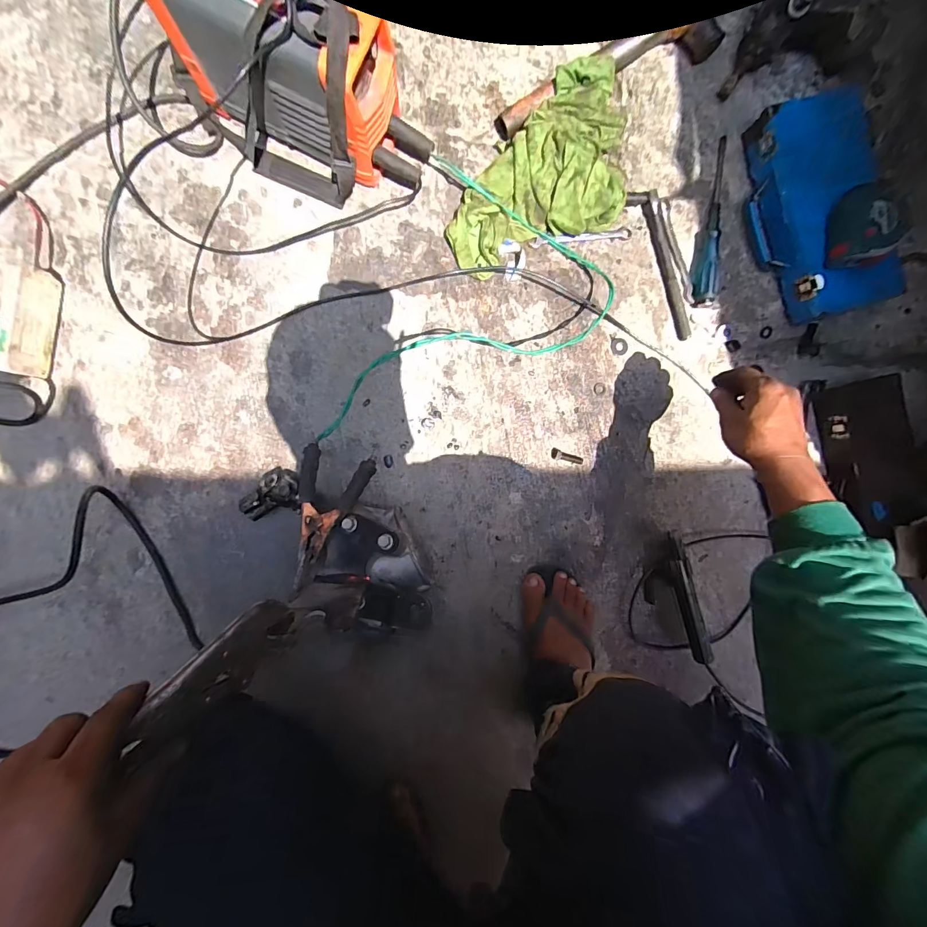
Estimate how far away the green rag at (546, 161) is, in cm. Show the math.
Edges: (613, 62), (459, 267)
Real size across the view ≈ 37.5 cm
Size in pixels = √((613 − 459)² + (267 − 62)²) = 256 px
Focal length ≈ 400 px
Distance from the camera = focal length × real size ÷ size in pixels = 400 × 37.5 ÷ 256 = 58.6 cm
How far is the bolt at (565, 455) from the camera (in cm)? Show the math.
Edges: (550, 452), (583, 464)
Real size across the view ≈ 5.3 cm
Size in pixels = √((583 − 550)² + (464 − 452)²) = 35 px
Distance from the camera = focal length × real size ÷ size in pixels = 400 × 5.3 ÷ 35 = 60.6 cm
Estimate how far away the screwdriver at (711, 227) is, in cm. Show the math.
Edges: (719, 140), (710, 304)
Real size across the view ≈ 25.7 cm
Size in pixels = √((719 − 710)² + (304 − 140)²) = 164 px
Distance from the camera = focal length × real size ÷ size in pixels = 400 × 25.7 ÷ 164 = 62.7 cm
